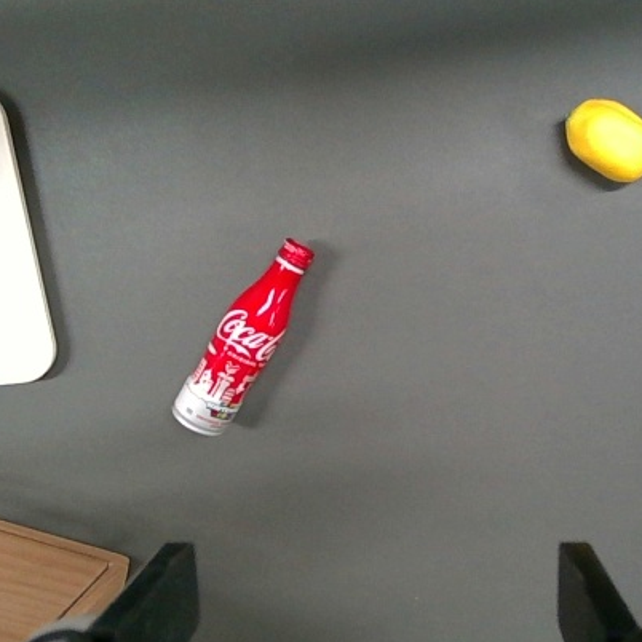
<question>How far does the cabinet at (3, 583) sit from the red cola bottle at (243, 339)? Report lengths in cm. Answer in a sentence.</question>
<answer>The straight-line distance between the red cola bottle and the cabinet is 30.3 centimeters.</answer>
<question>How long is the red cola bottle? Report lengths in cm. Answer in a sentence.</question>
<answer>In the real world, the longest dimension of the red cola bottle is about 19.2 centimeters.</answer>
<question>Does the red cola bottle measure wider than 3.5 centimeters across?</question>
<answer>yep</answer>
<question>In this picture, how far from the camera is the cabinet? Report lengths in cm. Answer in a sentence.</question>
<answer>Looking through the camera, the cabinet is about 53.5 centimeters away.</answer>
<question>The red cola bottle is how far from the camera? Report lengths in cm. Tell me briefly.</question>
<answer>The red cola bottle sits 53.0 centimeters from the camera.</answer>
